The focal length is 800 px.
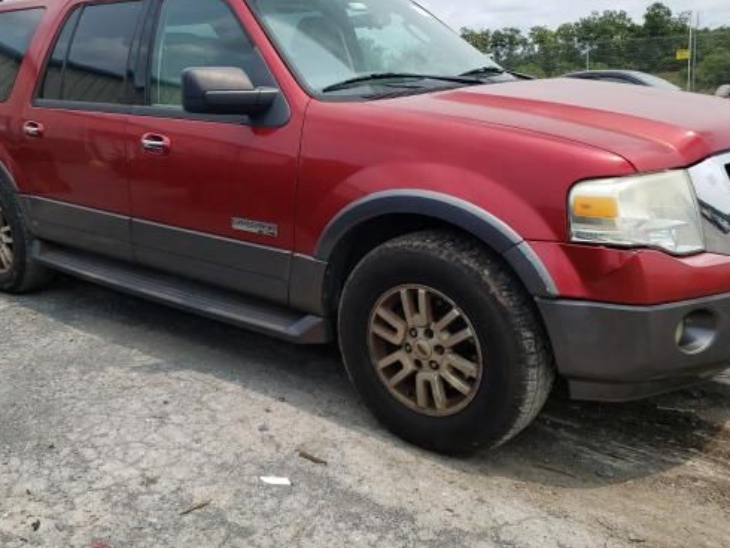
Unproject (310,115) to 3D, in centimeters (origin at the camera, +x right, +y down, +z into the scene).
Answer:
(-23, -66, 330)

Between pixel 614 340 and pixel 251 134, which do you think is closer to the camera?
pixel 614 340

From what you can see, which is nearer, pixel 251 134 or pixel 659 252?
pixel 659 252

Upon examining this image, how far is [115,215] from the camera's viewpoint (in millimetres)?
4229

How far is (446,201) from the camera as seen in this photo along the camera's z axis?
2880 millimetres

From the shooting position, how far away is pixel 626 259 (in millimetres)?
2598

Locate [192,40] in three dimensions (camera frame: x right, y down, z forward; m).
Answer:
(-0.85, -1.15, 3.88)

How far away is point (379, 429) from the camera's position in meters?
3.37

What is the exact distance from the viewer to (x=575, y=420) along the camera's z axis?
11.4 feet

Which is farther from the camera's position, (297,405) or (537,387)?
(297,405)

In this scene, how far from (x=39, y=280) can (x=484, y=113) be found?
3.44 meters

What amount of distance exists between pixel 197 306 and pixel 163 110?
981mm

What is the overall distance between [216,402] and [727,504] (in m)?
2.08

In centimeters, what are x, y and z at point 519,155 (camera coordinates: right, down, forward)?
(53, -41, 276)

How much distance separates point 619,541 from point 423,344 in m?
0.92

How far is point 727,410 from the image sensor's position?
354 centimetres

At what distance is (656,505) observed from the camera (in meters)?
2.84

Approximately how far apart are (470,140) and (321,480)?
136 centimetres

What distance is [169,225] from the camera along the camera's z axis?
393 centimetres

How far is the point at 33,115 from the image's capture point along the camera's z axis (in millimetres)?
4615

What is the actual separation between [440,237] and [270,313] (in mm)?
1020
